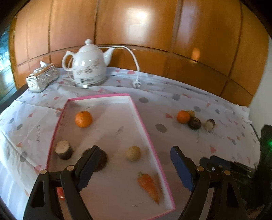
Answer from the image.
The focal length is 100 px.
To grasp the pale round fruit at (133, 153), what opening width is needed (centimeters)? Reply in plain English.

To fit around the pale round fruit at (133, 153), the fingers should spread 2.7 cm.

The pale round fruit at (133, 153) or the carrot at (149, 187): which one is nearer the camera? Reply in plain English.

Of the pale round fruit at (133, 153) and the carrot at (149, 187), the lower depth value goes to the carrot.

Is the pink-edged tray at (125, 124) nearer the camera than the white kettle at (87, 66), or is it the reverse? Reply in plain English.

When the pink-edged tray at (125, 124) and the white kettle at (87, 66) are compared by distance to the camera, the closer is the pink-edged tray.

